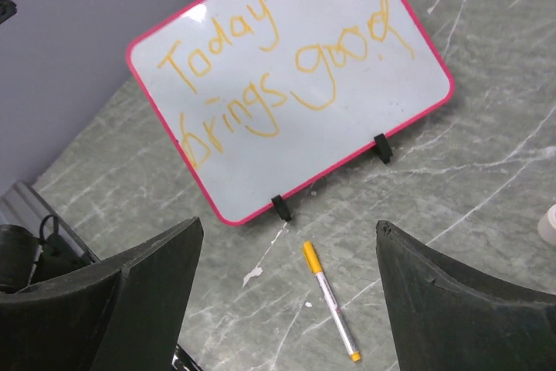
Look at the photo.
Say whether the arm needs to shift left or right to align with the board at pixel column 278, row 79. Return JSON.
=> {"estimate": "left"}
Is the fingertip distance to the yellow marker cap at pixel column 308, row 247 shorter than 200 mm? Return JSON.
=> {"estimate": false}
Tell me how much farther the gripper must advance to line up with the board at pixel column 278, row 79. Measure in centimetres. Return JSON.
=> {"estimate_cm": 29.7}
